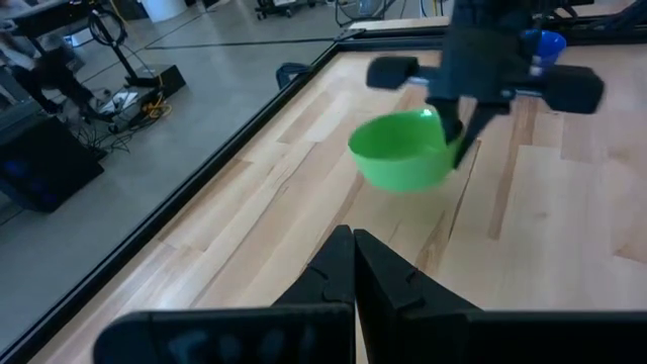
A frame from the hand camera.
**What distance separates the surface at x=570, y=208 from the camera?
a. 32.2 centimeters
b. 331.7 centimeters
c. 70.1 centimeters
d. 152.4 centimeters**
a. 32.2 centimeters

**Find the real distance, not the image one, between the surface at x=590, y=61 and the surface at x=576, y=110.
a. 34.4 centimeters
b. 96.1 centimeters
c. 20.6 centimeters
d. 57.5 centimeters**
a. 34.4 centimeters

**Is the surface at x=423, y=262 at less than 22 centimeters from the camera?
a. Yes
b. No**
b. No

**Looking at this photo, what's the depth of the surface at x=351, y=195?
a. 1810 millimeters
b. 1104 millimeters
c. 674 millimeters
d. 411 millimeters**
d. 411 millimeters

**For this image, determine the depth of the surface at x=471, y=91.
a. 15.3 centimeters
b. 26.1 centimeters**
b. 26.1 centimeters

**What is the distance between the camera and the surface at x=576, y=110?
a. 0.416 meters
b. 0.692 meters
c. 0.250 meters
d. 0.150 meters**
c. 0.250 meters

